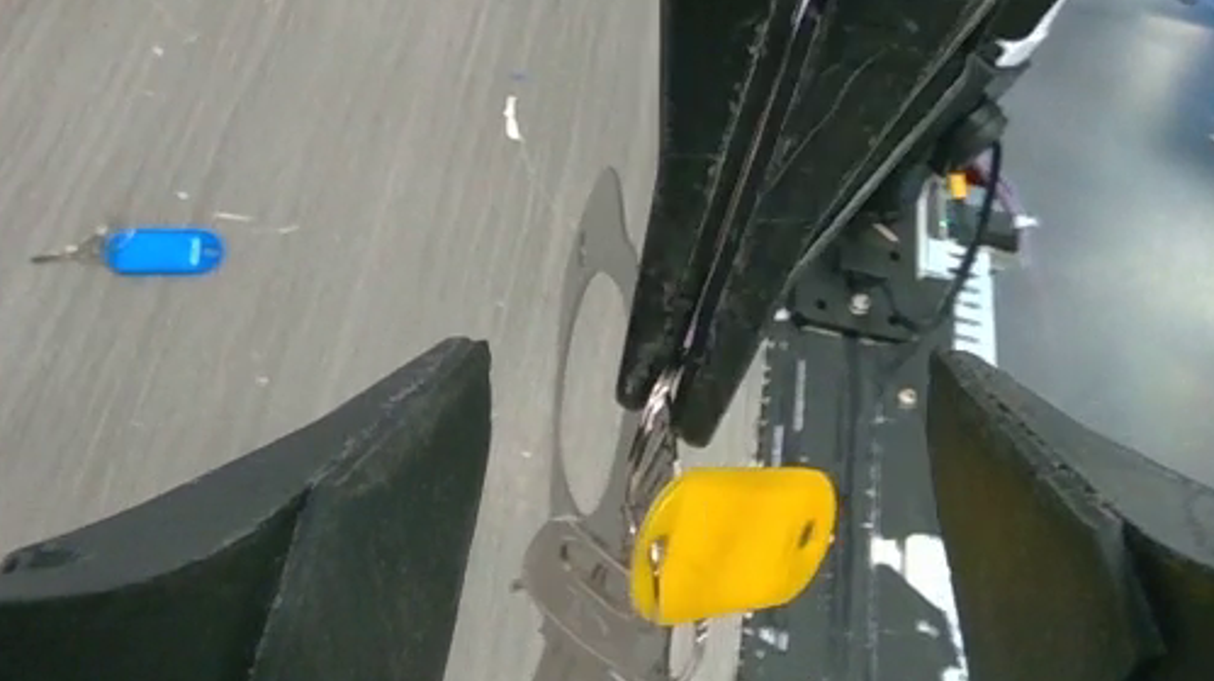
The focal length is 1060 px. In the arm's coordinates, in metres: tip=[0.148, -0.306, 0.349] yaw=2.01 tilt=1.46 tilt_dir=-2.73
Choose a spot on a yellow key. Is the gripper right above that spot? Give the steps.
Yellow key: at (740, 521)
Going straight down, the gripper lands at: (704, 361)
Offset right in the image ~ 0.007 m
Offset up in the image ~ -0.020 m
Image right, in the arm's axes = (cos(yaw), sin(yaw)) = (cos(2.01), sin(2.01)) = (-0.425, 0.905)
Image up, in the arm's axes = (-sin(yaw), cos(yaw)) = (-0.905, -0.425)
Move = offset right * image right + offset up * image up = 0.007 * (-0.425, 0.905) + (-0.020) * (-0.905, -0.425) = (0.015, 0.015) m
New position = tip + move = (0.148, -0.306) + (0.015, 0.015) = (0.163, -0.291) m
Length of the move = sqrt(0.015**2 + 0.015**2) = 0.021 m
Lined up (within 0.02 m)? 0.021 >= 0.02, so no
